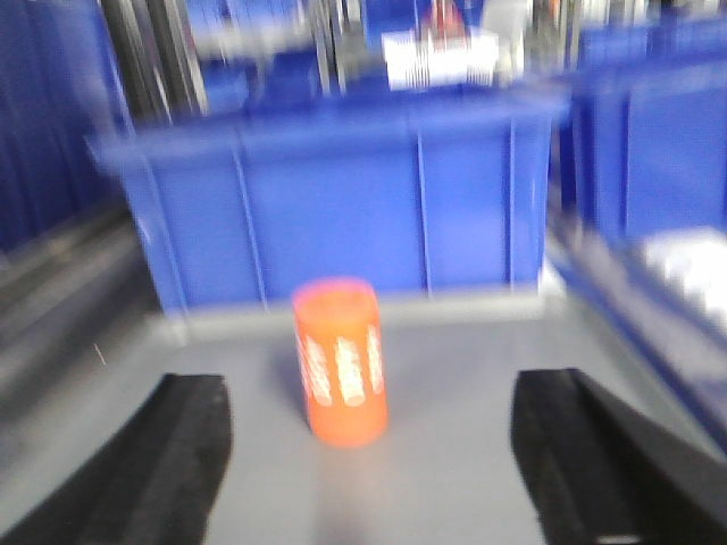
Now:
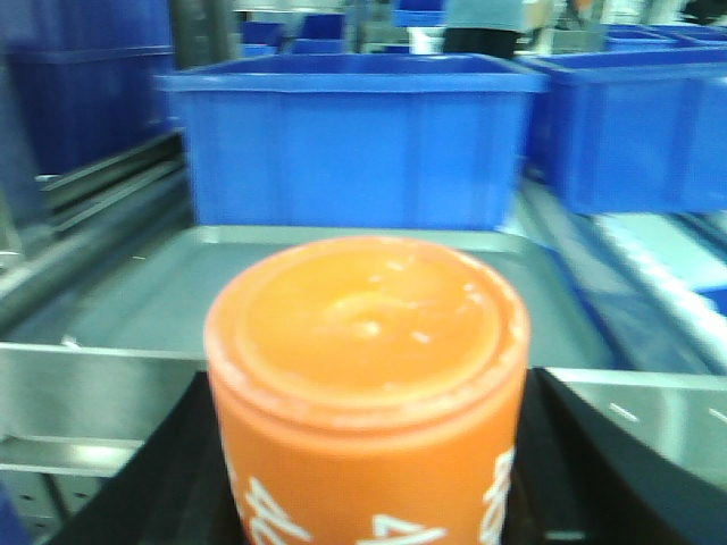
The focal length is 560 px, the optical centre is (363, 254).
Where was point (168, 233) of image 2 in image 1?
[131, 332]
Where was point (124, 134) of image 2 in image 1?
[78, 205]
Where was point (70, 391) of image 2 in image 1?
out of view
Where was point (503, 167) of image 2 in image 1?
[532, 211]
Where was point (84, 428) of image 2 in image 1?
out of view
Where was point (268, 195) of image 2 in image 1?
[247, 276]
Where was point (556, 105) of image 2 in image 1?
[570, 122]
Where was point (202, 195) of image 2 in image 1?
[166, 286]
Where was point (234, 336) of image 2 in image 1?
moved
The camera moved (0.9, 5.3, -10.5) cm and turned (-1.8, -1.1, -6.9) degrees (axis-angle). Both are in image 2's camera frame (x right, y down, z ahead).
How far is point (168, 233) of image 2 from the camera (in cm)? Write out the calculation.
In image 1: (131, 332)
Lens distortion: small
Without the rotation = (131, 332) rotated by (1.8, 1.1, 6.9) degrees = (138, 286)
Shift in y = 286 − 233 = 53 px
Pixels from centre = 286 − 254 = 32 px
Depth = (focal length × move down − pixels from centre × move ahead) / shift = (560 × 5.3 − 32 × (-10.5)) / 53 = (2968 − (-336)) / 53 = 3304 / 53 = 62.3 cm
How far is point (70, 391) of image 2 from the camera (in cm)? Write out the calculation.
In image 1: out of view, so can't triangulate
Depth by eye ≈ 34.0 cm
